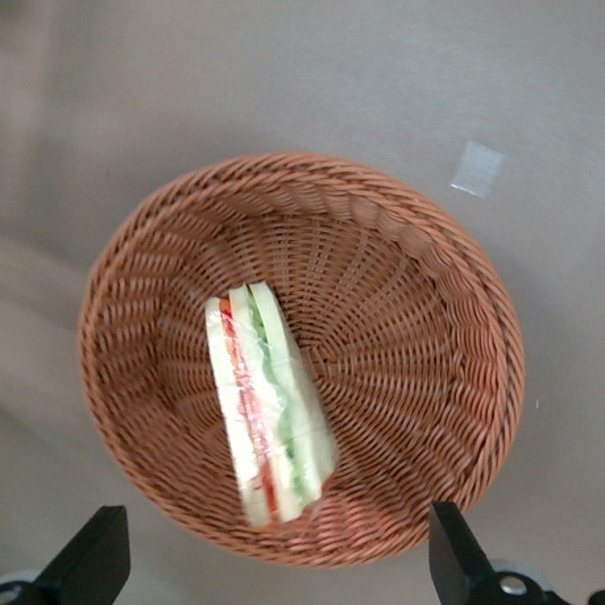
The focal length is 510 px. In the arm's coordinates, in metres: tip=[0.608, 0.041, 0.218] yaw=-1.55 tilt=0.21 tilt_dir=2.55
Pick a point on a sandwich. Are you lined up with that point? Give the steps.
Sandwich: at (281, 442)
Going straight down, the gripper lands at: (330, 300)
Gap right in the image ≈ -0.020 m
Gap up in the image ≈ -0.059 m
Image right, in the arm's axes = (cos(yaw), sin(yaw)) = (cos(-1.55), sin(-1.55)) = (0.021, -1.000)
Image up, in the arm's axes = (-sin(yaw), cos(yaw)) = (1.000, 0.021)
Move = gap right × image right + gap up × image up = -0.020 × (0.021, -1.000) + (-0.059) × (1.000, 0.021) = (-0.059, 0.019) m
Goal = tip + move = (0.608, 0.041) + (-0.059, 0.019) = (0.549, 0.060) m
Length of the move = √((-0.059)² + 0.019²) = 0.062 m
Lined up (within 0.02 m)? 0.062 ≥ 0.02, so no
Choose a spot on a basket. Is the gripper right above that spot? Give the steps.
Basket: at (398, 310)
Going straight down, the gripper lands at: (330, 300)
Gap right in the image ≈ 0.048 m
Gap up in the image ≈ -0.007 m
Image right, in the arm's axes = (cos(yaw), sin(yaw)) = (cos(-1.55), sin(-1.55)) = (0.021, -1.000)
Image up, in the arm's axes = (-sin(yaw), cos(yaw)) = (1.000, 0.021)
Move = gap right × image right + gap up × image up = 0.048 × (0.021, -1.000) + (-0.007) × (1.000, 0.021) = (-0.006, -0.048) m
Goal = tip + move = (0.608, 0.041) + (-0.006, -0.048) = (0.602, -0.007) m
Length of the move = √((-0.006)² + (-0.048)²) = 0.048 m
Lined up (within 0.02 m)? 0.048 ≥ 0.02, so no
